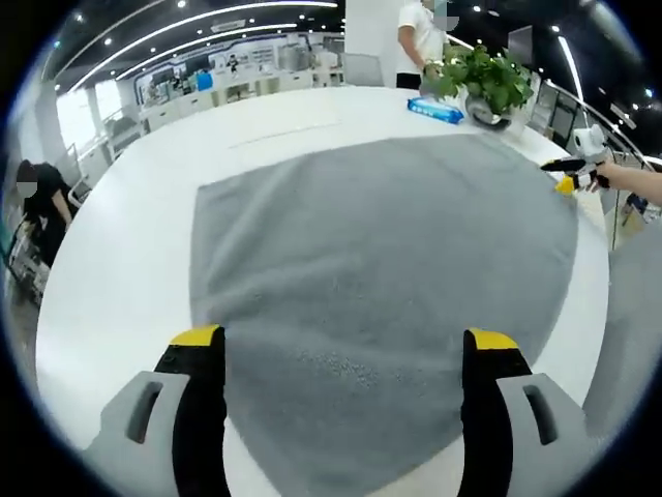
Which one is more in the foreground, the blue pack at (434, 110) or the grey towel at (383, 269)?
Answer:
The grey towel
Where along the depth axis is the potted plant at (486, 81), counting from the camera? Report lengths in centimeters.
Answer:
41.6 centimeters
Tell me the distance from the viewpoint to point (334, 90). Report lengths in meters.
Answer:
0.789 meters
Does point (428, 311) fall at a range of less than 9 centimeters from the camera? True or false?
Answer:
False
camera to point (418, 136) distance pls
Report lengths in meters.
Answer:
0.388 meters
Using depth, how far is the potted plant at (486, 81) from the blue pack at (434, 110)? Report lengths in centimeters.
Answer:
22.3 centimeters
